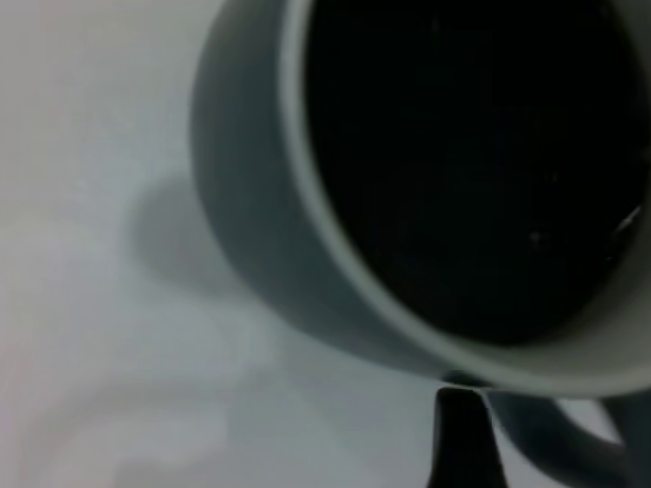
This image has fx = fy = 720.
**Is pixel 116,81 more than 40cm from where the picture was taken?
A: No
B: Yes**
A: No

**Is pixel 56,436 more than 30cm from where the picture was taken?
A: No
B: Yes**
A: No

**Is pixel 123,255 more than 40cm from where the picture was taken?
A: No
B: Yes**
A: No

